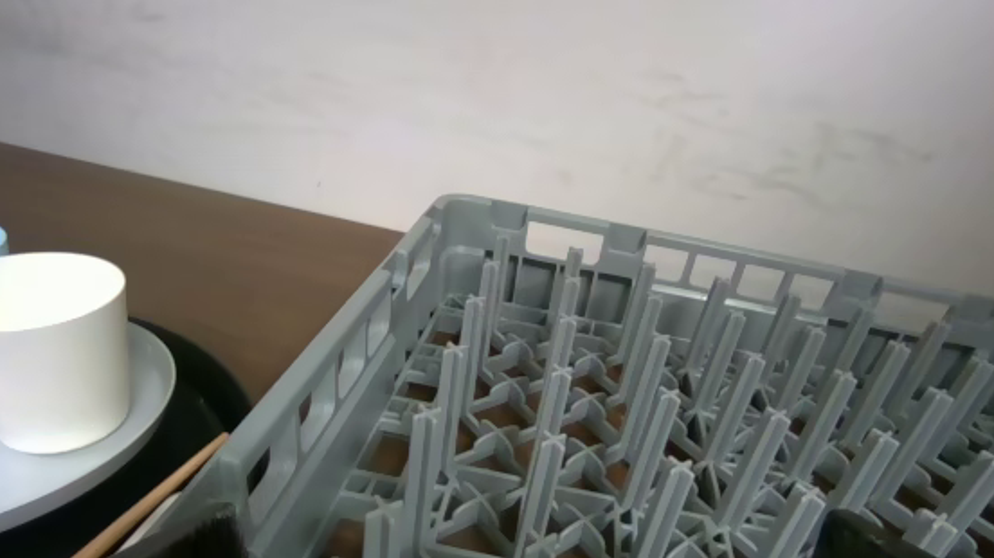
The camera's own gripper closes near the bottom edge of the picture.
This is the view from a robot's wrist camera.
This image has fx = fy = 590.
Operator: Along the approach direction, how far must the gripper still advance to reach the cup @ (42, 368)?
Robot: 15.2cm or so.
Operator: Relative to the gripper, is the cup @ (42, 368) on the left?
Robot: yep
